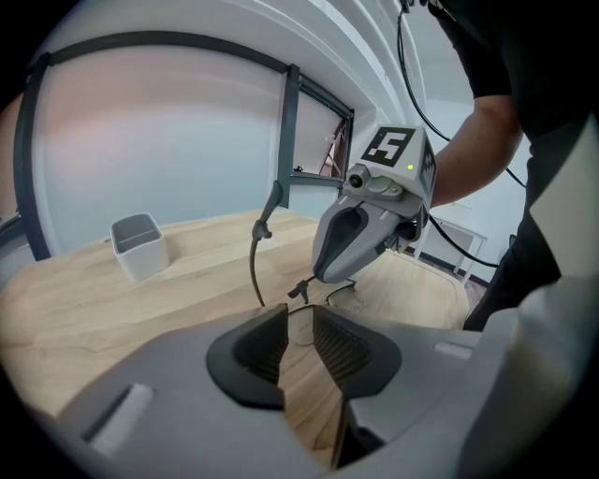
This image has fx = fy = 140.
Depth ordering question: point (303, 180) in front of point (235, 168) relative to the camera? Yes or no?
No.
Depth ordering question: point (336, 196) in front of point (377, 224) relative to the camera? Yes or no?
No.
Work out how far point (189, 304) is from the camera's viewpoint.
154 millimetres.
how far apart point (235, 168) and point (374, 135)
912 millimetres.
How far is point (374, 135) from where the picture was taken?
139 millimetres.
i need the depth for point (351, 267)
137 millimetres.
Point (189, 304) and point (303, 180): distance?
1204 millimetres.
